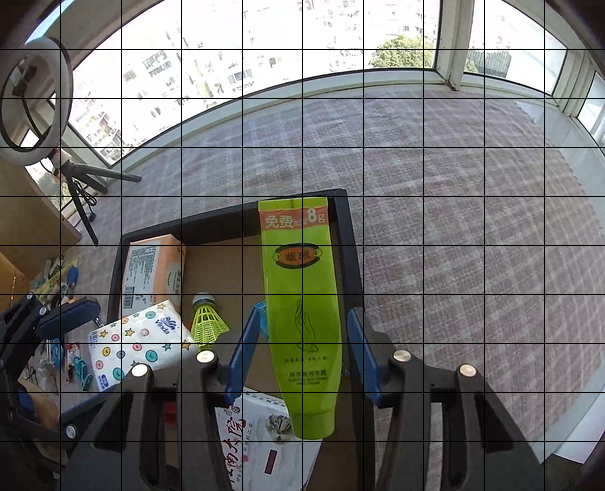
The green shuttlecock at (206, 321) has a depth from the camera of 21.5 cm.
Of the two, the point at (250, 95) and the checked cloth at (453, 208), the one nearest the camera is the checked cloth at (453, 208).
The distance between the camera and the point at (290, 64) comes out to 34.7 cm.
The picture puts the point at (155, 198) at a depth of 35.2 cm.
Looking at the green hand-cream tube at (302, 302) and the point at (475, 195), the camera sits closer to the green hand-cream tube at (302, 302).
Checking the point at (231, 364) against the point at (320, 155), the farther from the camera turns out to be the point at (320, 155).
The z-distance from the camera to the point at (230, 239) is 28.5 cm.
